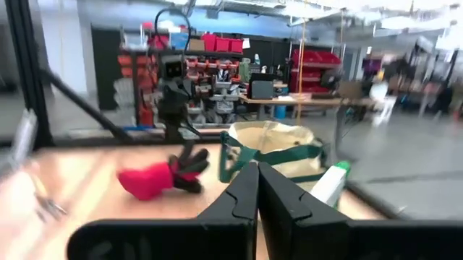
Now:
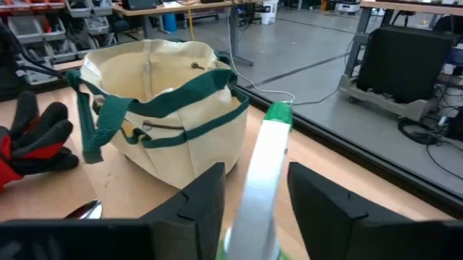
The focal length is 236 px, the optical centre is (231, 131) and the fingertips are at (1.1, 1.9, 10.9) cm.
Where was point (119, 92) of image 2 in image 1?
[249, 145]
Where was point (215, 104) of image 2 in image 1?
[306, 166]
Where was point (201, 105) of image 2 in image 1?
[296, 164]
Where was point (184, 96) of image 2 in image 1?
[286, 155]
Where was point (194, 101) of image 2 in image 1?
[292, 160]
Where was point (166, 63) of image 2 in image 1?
[276, 138]
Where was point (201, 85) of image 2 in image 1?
[298, 151]
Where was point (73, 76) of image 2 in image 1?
[224, 134]
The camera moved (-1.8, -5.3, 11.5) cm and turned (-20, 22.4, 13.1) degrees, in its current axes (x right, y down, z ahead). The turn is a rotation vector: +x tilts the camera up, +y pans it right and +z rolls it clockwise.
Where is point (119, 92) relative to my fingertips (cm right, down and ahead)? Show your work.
Same point in image 1: (249, 145)
Lens distortion: too large to triangulate
Estimated depth ≈ 30.3 cm
Right of the camera ≈ -14.6 cm
Down from the camera ≈ -5.0 cm
Offset = (right, down, depth) - fingertips = (-14.6, -5.0, 30.3) - (1.1, 1.9, 10.9) = (-15.7, -6.9, 19.4) cm
Is that point where the fingertips would close? no
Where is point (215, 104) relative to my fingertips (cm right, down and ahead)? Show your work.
Same point in image 1: (306, 166)
Lens distortion: small
Corrected for the turn = (306, 166) rotated by (20, -22.4, -13.1) degrees = (208, 76)
Parallax in y = 76 - 104 = -28 px
Pixels from centre = 76 - 131 = -55 px
Depth = (focal length × move down - pixels from centre × move ahead) / parallax = (236 × (-5.3) - (-55) × 11.5) / (-28) = (-1250.8 - (-632.5)) / (-28) = -618.3 / (-28) = 22.1 cm
Right of the camera = (x - centre x) × depth / focal length = (215 - 231) × 22.1 / 236 = -1.5 cm
Down from the camera = (y - centre y) × depth / focal length = (104 - 131) × 22.1 / 236 = -2.5 cm
Offset = (right, down, depth) - fingertips = (-1.5, -2.5, 22.1) - (1.1, 1.9, 10.9) = (-2.6, -4.4, 11.2) cm
Is that point where the fingertips would close? no
